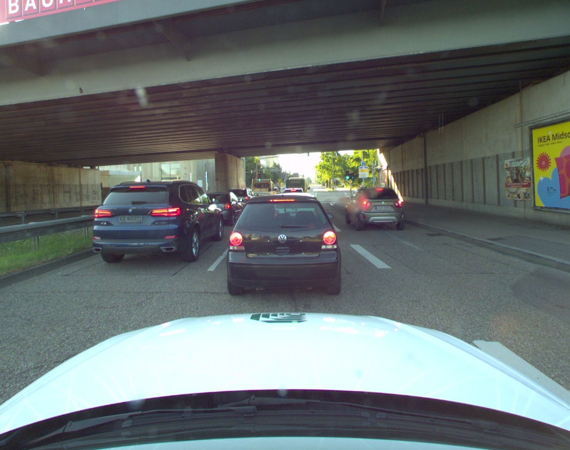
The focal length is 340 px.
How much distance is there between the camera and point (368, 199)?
37.5 ft

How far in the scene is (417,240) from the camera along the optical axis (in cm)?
996

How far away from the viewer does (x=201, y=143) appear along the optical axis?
82.3 ft

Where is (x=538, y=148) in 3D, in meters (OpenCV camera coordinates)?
(8.12, -2.46, 10.90)

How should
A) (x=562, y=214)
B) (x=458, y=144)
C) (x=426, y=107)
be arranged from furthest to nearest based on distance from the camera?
(x=458, y=144) → (x=426, y=107) → (x=562, y=214)

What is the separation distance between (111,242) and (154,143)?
1951 cm

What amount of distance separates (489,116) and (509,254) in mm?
8435

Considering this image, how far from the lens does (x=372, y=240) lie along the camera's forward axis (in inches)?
394

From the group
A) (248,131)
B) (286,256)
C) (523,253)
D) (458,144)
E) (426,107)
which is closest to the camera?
(286,256)

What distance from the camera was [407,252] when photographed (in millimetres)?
8102

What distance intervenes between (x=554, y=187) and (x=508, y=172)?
2614mm

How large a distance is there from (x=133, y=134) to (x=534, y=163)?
19.3m

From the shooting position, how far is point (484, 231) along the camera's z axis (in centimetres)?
1003

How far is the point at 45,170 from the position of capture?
33.3 meters

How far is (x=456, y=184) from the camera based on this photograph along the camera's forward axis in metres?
17.4

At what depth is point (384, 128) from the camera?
68.9 feet

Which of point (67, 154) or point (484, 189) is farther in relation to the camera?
point (67, 154)

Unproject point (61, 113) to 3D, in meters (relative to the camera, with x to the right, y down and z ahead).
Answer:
(-9.74, -4.75, 13.78)

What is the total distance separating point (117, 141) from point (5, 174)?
15.5m

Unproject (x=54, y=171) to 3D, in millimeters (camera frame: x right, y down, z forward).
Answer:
(-24710, -5591, 34567)

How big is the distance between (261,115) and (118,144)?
43.9ft

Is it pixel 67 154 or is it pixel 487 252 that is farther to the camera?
pixel 67 154

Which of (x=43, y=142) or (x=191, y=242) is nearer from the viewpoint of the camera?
(x=191, y=242)
